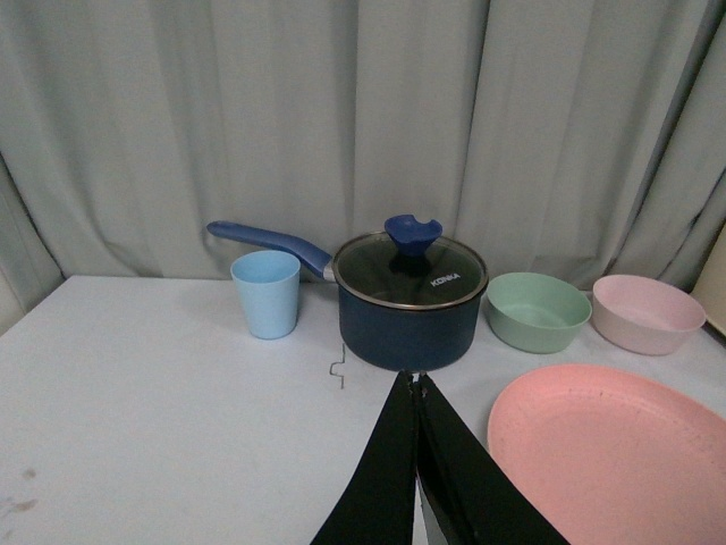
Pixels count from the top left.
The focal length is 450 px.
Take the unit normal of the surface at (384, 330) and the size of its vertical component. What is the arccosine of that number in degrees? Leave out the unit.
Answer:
86
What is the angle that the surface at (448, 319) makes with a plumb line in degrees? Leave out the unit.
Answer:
5
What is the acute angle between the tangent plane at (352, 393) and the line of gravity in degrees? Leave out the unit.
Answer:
90
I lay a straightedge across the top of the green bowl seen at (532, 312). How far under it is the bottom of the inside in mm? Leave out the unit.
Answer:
42
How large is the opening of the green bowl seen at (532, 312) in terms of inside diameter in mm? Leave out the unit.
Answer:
115
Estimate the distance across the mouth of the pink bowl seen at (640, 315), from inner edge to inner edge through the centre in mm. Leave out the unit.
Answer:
118
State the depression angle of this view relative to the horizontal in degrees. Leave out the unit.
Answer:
30
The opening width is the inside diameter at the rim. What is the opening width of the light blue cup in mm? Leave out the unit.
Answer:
71
